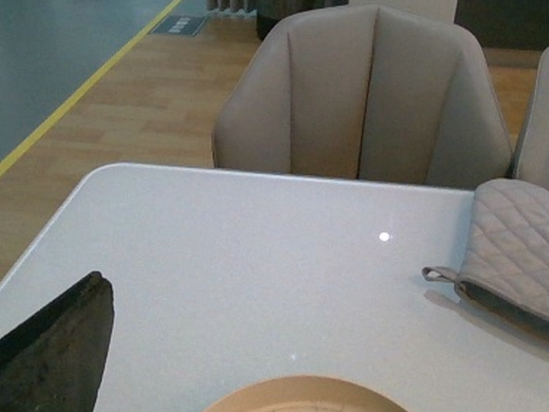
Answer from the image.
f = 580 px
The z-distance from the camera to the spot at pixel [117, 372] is 21 in.
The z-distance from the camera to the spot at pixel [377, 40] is 34 in.
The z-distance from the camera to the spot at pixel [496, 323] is 22 in.
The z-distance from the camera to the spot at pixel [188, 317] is 23 in.
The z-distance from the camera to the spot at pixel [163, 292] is 24 in.
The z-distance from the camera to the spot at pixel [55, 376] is 3 in.
